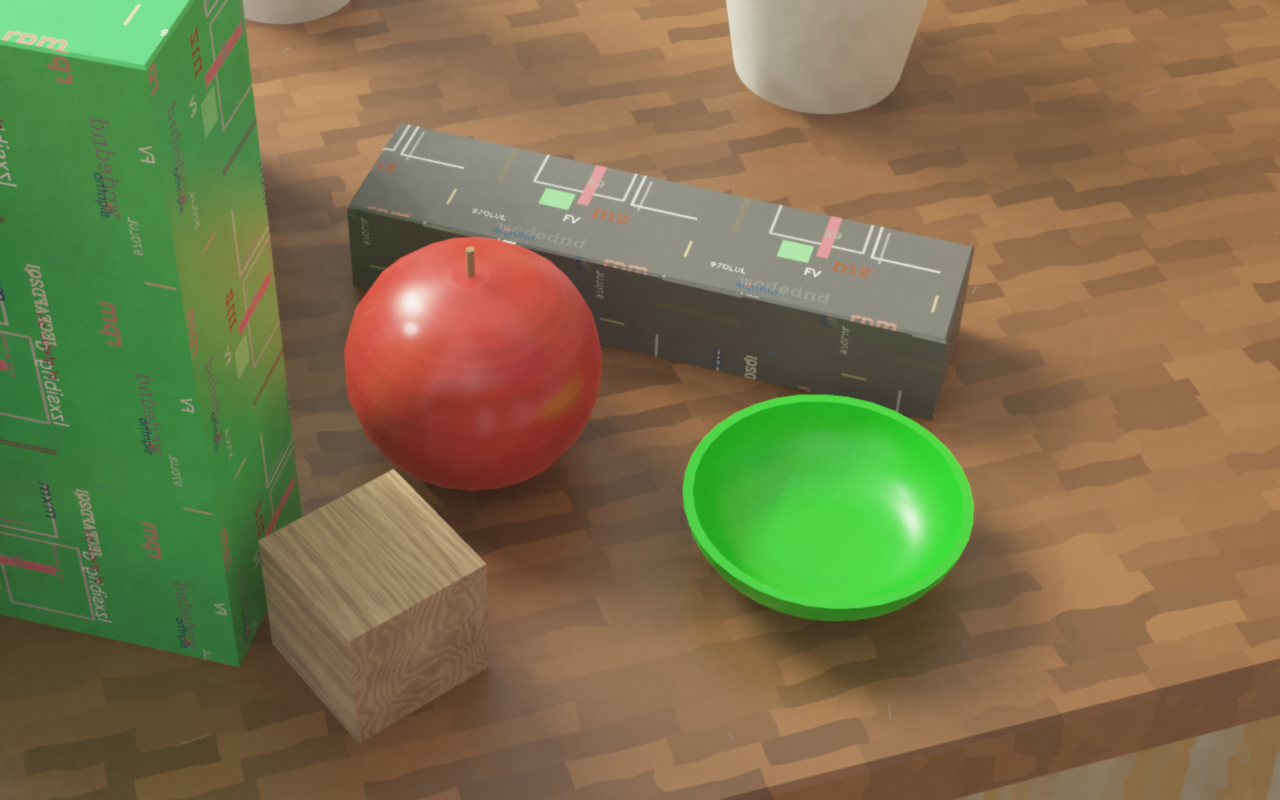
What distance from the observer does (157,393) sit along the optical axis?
559 millimetres

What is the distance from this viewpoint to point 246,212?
1.855 ft

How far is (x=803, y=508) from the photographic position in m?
0.682

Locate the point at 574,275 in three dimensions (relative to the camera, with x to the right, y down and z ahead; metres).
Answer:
(-0.022, -0.042, 0.720)

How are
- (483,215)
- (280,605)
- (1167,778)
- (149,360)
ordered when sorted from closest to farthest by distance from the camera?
(149,360), (280,605), (483,215), (1167,778)

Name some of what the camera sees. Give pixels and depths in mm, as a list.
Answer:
- block (376, 604): 594 mm

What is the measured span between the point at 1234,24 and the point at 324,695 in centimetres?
49.2

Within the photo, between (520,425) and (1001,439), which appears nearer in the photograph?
(520,425)

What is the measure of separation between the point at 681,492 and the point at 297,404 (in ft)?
0.432

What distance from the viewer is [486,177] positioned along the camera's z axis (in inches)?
29.23

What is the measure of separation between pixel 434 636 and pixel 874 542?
0.147 metres

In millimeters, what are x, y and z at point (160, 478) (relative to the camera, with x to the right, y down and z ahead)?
(-130, 21, 582)

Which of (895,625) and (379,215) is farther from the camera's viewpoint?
(379,215)

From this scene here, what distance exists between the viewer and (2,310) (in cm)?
55.1

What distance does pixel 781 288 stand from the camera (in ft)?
2.318

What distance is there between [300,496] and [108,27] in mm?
224

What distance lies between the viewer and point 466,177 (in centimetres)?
74.2

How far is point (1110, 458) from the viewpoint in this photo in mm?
708
